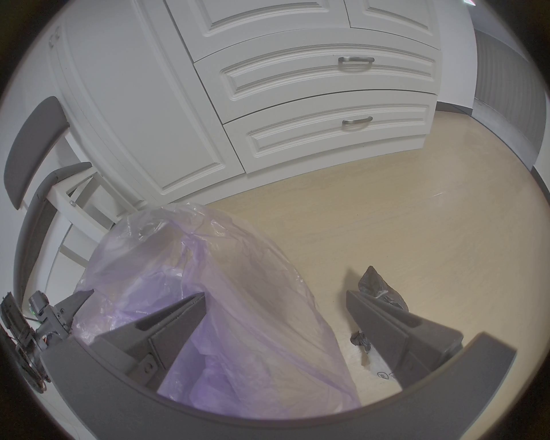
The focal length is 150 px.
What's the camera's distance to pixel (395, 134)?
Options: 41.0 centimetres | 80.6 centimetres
41.0 centimetres

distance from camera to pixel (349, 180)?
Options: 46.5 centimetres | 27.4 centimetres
46.5 centimetres

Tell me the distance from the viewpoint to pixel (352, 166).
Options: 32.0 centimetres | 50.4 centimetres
50.4 centimetres

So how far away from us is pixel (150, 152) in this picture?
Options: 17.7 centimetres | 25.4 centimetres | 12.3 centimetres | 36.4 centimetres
36.4 centimetres

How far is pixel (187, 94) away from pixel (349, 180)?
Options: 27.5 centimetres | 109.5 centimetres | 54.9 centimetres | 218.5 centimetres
54.9 centimetres

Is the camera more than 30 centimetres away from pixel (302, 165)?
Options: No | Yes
Yes

